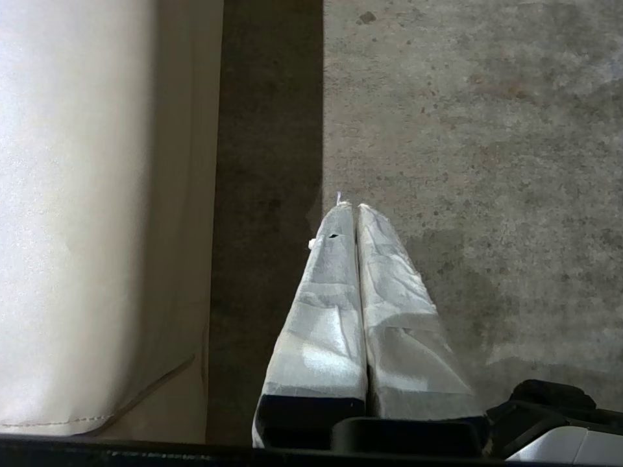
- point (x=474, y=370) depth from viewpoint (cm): 60.5
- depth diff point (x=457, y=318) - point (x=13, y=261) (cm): 43.1
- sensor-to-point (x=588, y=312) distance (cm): 62.0
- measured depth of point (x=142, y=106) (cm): 20.6
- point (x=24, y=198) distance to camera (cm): 18.5
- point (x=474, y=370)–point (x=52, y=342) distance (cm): 57.0
